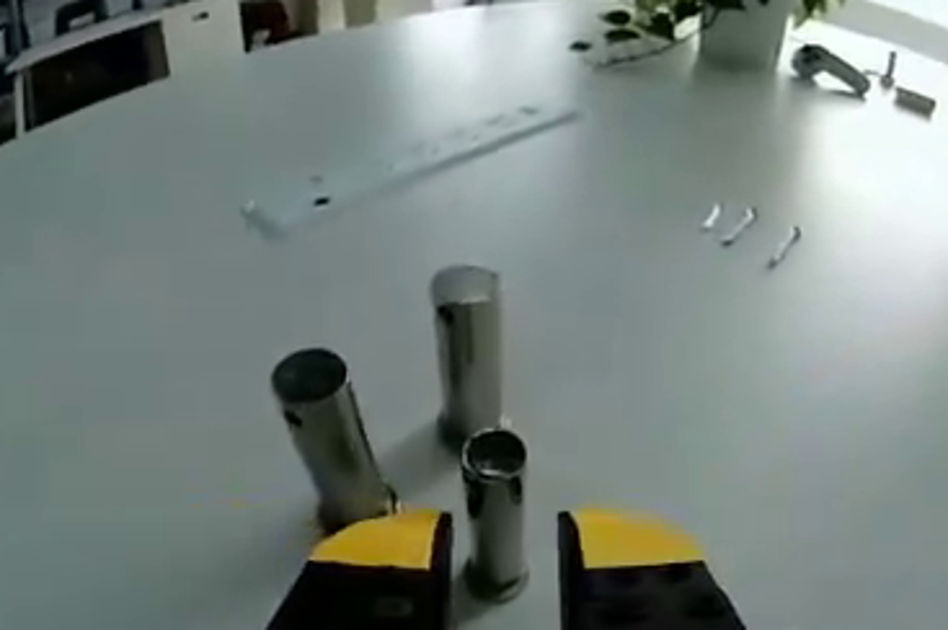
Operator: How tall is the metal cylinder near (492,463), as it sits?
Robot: 6.1 centimeters.
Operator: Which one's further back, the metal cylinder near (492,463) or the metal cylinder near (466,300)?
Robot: The metal cylinder near (466,300).
